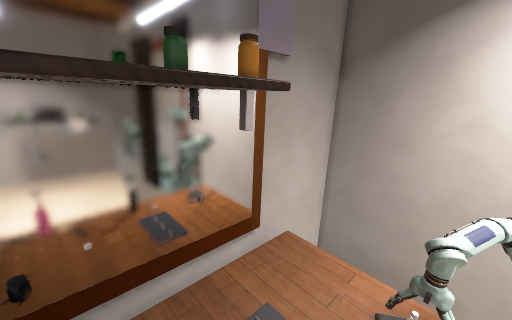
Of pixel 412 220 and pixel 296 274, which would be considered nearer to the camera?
pixel 296 274

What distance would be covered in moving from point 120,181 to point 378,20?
1735mm

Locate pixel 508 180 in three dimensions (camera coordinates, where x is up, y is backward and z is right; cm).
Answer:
(-10.5, -118.3, 129.0)

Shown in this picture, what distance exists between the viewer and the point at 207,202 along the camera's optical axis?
109.8 centimetres

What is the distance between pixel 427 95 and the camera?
4.491 ft

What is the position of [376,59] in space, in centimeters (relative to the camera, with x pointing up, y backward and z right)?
(66.6, -153.5, 79.9)

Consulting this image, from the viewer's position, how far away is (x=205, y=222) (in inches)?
43.95

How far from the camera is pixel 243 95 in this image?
849mm

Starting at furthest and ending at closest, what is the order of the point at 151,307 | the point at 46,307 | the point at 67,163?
the point at 151,307
the point at 46,307
the point at 67,163

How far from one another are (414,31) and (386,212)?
45.80 inches

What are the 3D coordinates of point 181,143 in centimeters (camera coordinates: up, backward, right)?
(6.7, -94.1, -30.3)

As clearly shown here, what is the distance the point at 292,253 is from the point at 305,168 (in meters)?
0.620

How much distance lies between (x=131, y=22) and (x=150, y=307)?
3.805ft

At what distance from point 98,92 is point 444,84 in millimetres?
1672

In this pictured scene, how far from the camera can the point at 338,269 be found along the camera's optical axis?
4.030 ft

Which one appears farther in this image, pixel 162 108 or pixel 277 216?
pixel 277 216

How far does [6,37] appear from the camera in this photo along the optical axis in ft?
1.852

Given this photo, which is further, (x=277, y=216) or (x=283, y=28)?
(x=277, y=216)

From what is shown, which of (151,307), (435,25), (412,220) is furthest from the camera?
(412,220)

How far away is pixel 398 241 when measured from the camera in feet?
5.293

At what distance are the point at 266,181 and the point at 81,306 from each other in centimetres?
99.3

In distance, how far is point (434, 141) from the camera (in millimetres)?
1379

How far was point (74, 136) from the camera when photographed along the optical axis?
697 millimetres
